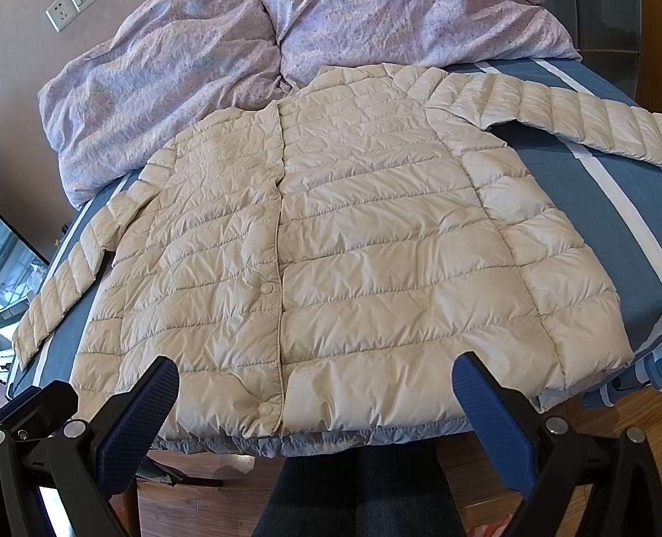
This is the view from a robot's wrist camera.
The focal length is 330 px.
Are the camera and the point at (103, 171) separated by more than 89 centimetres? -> no
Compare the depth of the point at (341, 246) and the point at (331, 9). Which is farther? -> The point at (331, 9) is the more distant one.
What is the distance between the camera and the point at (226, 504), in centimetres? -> I'd estimate 83.1 centimetres.
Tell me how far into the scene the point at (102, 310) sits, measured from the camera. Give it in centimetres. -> Roughly 32.8 centimetres from the viewpoint.
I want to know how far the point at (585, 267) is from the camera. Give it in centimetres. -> Roughly 19.2 centimetres from the viewpoint.
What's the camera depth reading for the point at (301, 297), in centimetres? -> About 25.7 centimetres.
